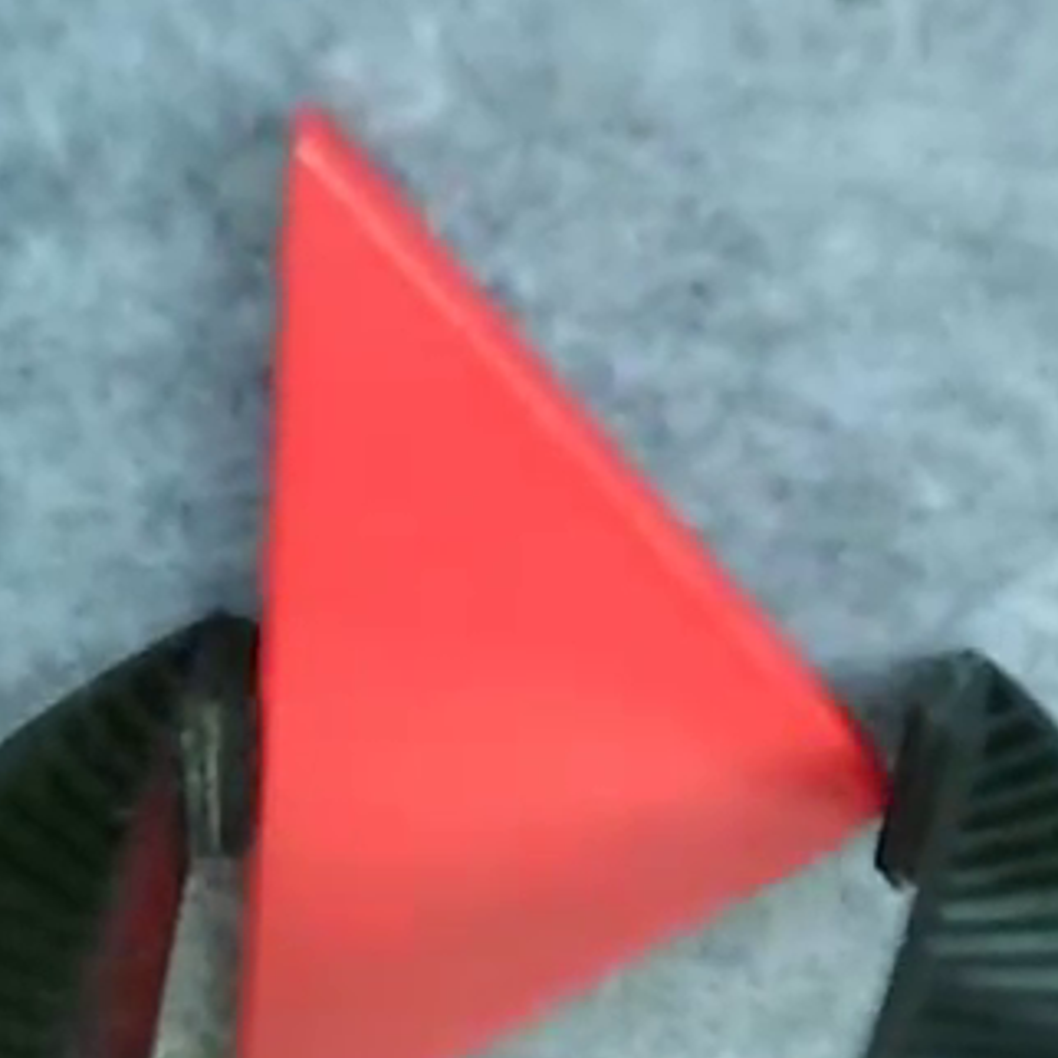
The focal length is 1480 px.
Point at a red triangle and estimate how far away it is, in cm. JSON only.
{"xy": [547, 747], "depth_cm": 10.9}
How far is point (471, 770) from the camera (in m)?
0.11
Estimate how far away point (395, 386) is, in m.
0.10
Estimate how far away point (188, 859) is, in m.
0.11
